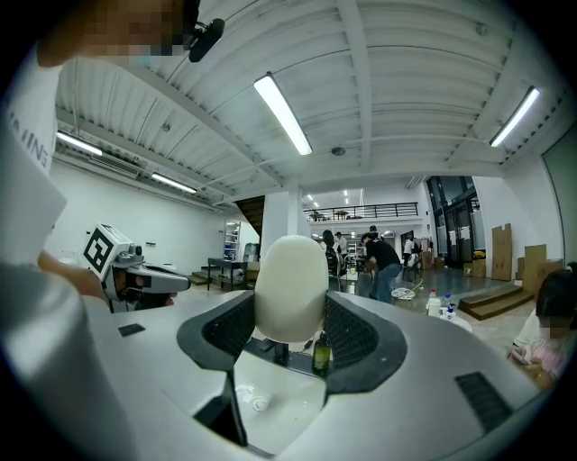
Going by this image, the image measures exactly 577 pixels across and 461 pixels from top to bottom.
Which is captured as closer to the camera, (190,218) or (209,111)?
(209,111)

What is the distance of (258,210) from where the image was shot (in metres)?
4.306

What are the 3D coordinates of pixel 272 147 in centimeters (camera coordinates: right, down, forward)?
(-29.0, -136.2, 212.7)

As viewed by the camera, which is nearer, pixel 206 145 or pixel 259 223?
pixel 206 145

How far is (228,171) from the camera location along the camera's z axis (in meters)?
2.883

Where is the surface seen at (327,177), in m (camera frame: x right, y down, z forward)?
(0.778, -1.013, 2.663)

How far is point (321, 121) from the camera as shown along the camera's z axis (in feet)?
5.091

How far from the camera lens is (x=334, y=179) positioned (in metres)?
2.650

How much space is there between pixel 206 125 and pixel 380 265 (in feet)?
9.968

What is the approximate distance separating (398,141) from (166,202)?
5956 mm

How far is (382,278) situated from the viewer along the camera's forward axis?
1628mm

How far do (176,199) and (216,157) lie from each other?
2599mm

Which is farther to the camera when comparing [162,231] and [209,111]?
[162,231]

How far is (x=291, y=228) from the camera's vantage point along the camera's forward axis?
282.3 centimetres

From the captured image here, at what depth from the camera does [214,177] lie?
313.5 centimetres

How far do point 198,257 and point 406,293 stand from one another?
5829 mm

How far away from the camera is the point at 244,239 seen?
5.269 metres

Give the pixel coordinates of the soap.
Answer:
(290, 286)
